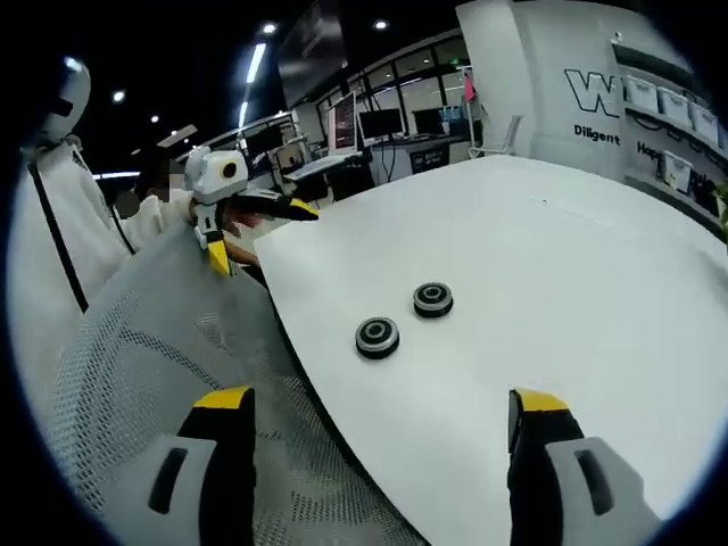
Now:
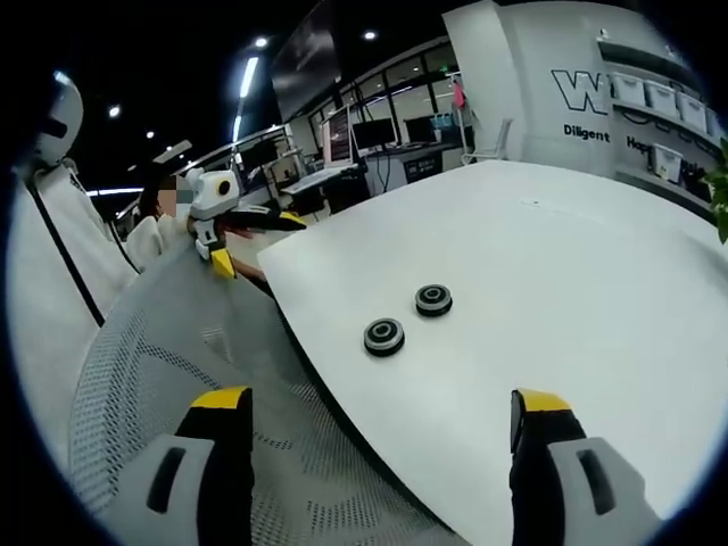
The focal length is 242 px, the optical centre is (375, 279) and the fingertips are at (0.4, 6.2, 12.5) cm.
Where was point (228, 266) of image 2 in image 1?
[223, 262]
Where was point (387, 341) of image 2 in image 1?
[380, 343]
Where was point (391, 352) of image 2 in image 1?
[385, 353]
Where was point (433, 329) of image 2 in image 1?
[432, 330]
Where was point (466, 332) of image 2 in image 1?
[466, 333]
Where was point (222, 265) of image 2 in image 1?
[217, 260]
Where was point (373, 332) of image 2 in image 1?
[366, 332]
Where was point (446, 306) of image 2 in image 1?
[446, 307]
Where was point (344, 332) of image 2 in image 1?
[336, 331]
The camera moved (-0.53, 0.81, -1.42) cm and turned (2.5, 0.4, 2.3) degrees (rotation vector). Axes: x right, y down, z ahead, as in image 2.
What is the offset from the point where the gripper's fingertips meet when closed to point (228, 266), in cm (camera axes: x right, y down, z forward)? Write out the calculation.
Same point in image 1: (223, 262)
Lens distortion: too large to triangulate
Depth by eye ≈ 26.0 cm
Right of the camera ≈ -18.3 cm
Down from the camera ≈ -1.6 cm
From the fingertips = (right, down, depth) - fingertips = (-18.3, -1.6, 26.0) - (0.4, 6.2, 12.5) = (-18.7, -7.8, 13.5) cm
If I closed now, would that point be between the fingertips? no
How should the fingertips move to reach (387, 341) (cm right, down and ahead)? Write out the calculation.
Same point in image 1: (380, 343)
Lens distortion: small
With the camera's turn undone = (380, 343) rotated by (-2.5, -0.4, -2.3) degrees = (381, 354)
Disparity in y = 354 - 341 = 13 px
Pixels from centre = 354 - 279 = 75 px
Depth = (focal length · move down - pixels from centre · move ahead) / disparity = (242 · 0.81 - 75 · (-1.42)) / 13 = (196.02 - (-106.5)) / 13 = 302.52 / 13 = 23.3 cm
Right of the camera ≈ 1.2 cm
Down from the camera ≈ 6.1 cm
From the fingertips = (right, down, depth) - fingertips = (1.2, 6.1, 23.3) - (0.4, 6.2, 12.5) = (0.8, -0.1, 10.8) cm
If I closed now, would that point be between the fingertips? no
